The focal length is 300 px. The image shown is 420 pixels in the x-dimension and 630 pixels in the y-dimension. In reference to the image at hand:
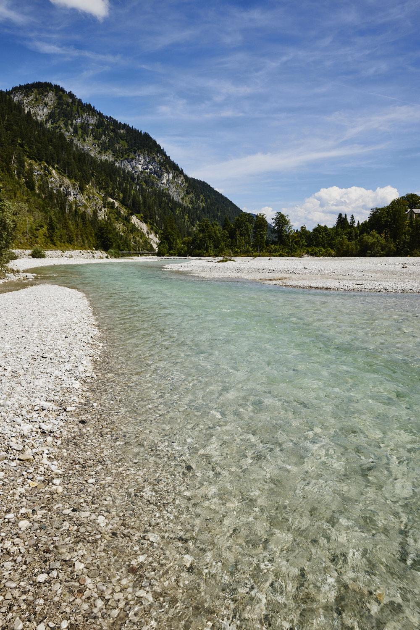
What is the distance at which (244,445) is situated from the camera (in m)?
6.17

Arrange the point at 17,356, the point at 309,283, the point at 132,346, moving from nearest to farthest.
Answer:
the point at 17,356
the point at 132,346
the point at 309,283

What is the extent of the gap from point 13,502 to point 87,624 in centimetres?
226

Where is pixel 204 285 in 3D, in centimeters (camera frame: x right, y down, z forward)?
(-62, -322, 3278)

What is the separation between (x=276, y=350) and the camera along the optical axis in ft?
38.0

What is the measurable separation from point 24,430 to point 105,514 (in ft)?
9.03

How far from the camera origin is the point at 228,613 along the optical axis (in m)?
3.23

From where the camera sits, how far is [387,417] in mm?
7180

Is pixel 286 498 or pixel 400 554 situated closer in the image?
pixel 400 554

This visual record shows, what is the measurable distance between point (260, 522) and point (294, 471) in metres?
1.34

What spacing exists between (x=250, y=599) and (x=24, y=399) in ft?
20.0

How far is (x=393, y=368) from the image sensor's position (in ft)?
32.2

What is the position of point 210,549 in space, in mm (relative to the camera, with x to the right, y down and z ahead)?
(3, 3087, 3965)

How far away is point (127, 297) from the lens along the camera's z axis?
79.6ft

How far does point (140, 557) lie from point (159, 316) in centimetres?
1417

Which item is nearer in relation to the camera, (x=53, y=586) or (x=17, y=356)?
(x=53, y=586)

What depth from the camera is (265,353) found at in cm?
1131

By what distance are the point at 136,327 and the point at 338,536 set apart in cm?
1228

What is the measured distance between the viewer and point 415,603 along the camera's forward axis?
3.45m

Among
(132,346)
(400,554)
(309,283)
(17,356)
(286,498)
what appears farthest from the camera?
(309,283)

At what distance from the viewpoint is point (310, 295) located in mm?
24844

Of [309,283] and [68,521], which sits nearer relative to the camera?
[68,521]

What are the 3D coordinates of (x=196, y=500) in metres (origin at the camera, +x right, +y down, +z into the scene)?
(-0.21, 2.94, 4.78)
